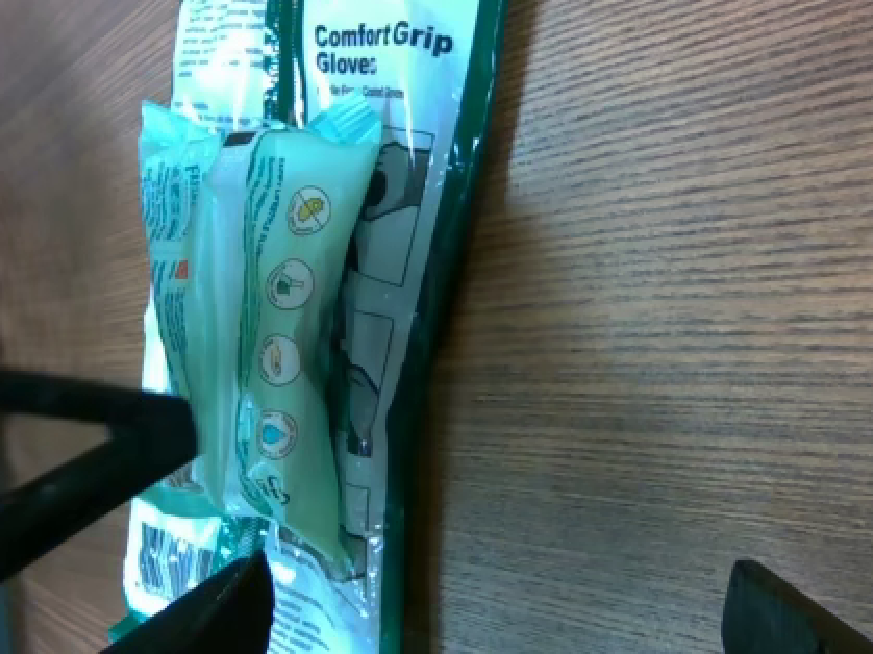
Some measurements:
Question: Where does the packet near (x=307, y=40) sit relative to the end effector, in its frame, along all three axes? Measure in cm. Roughly is fine.
Answer: left by 5 cm, up by 7 cm and forward by 13 cm

Question: How far off is the barcode near (x=173, y=561) from the hand's fingertips? Measure in cm. Roughly is fine.
Answer: 19 cm

